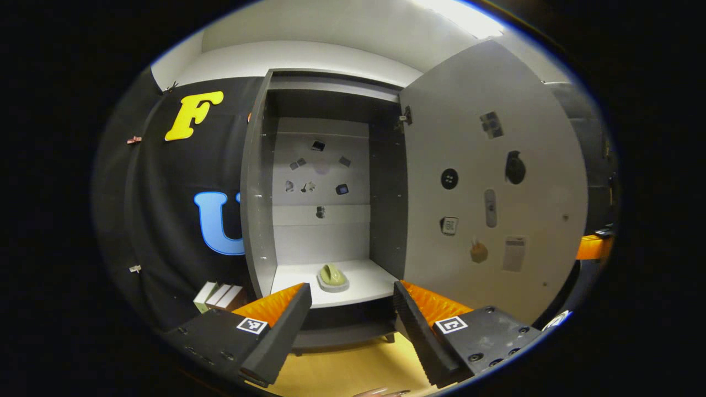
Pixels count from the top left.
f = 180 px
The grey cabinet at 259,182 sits 38 cm from the camera.
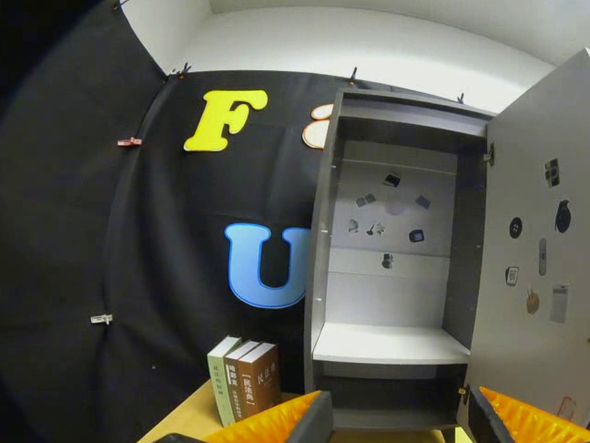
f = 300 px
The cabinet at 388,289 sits 80 cm from the camera.
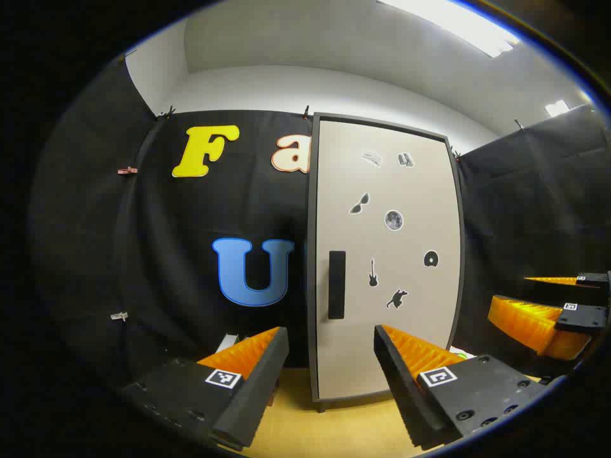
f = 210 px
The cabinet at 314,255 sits 39 cm from the camera.
